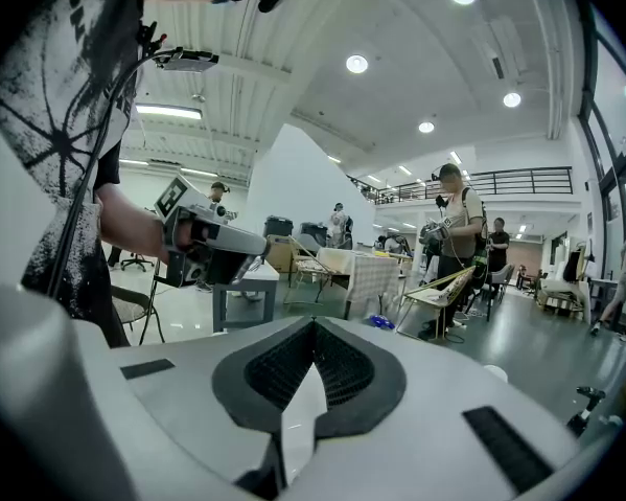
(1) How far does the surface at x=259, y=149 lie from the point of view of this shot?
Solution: 2.63 meters
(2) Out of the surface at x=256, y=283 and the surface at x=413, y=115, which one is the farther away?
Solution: the surface at x=413, y=115
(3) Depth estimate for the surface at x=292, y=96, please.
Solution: 1.47 meters
